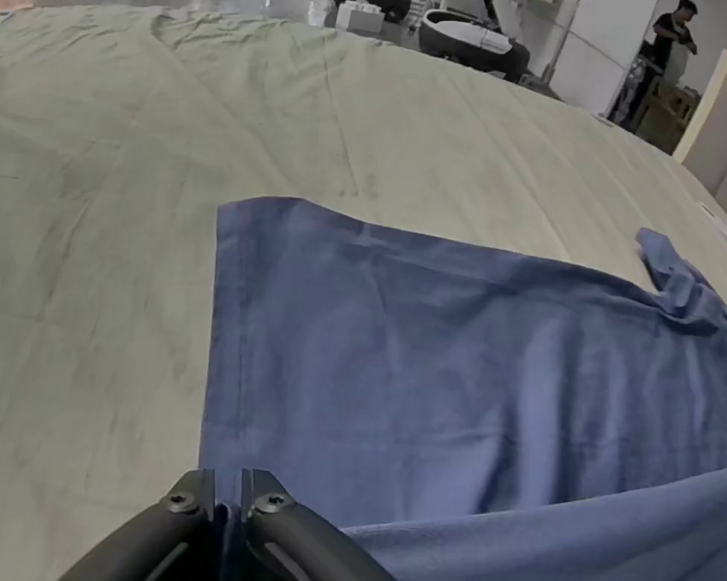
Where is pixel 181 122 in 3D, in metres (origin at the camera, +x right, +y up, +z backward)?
(-0.157, 0.155, -0.340)

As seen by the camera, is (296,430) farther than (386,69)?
No

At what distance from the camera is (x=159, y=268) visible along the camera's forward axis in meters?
0.223

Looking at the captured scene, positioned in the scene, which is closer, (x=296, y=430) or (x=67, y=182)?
(x=296, y=430)

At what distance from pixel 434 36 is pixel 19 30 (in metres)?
2.552

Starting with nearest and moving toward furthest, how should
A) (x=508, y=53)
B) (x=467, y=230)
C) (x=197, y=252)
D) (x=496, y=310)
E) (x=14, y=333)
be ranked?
(x=14, y=333) < (x=197, y=252) < (x=496, y=310) < (x=467, y=230) < (x=508, y=53)

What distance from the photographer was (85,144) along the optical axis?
0.280 metres

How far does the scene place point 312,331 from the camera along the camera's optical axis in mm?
222

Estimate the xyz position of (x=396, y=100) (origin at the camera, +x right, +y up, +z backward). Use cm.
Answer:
(5.4, 24.4, -52.6)

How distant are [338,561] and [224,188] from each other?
0.272 m

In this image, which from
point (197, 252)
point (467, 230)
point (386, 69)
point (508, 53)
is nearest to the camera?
point (197, 252)

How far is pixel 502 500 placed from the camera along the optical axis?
18.8cm

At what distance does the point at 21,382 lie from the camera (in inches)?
5.84

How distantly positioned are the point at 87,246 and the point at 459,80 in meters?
0.699

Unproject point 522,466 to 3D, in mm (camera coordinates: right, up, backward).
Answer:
(88, -88, -206)

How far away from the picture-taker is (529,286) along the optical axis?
0.322 meters

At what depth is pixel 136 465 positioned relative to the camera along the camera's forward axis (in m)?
0.149

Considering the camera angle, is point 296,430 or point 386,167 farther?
point 386,167

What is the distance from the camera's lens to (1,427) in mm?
131

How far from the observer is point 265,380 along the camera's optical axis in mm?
196

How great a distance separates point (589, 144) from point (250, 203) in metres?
0.706

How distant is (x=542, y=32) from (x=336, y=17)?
1.832 metres

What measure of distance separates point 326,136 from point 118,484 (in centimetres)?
34.5
